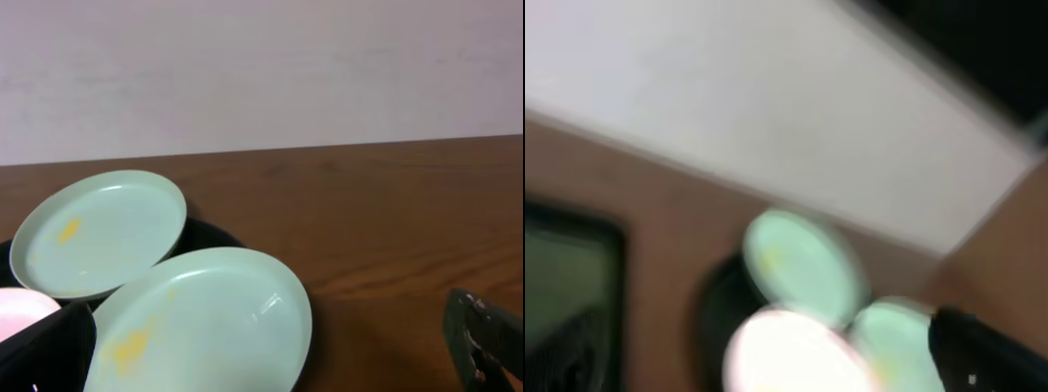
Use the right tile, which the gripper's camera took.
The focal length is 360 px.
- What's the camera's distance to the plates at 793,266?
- 49.6 cm.
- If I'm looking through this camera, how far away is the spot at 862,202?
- 84.5 cm.
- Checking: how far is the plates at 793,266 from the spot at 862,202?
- 39.7 cm.
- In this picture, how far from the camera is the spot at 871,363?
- 42.5 cm.
